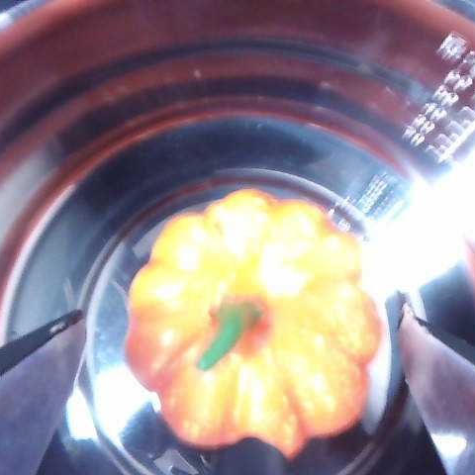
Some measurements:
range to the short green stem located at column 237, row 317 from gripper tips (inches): 1
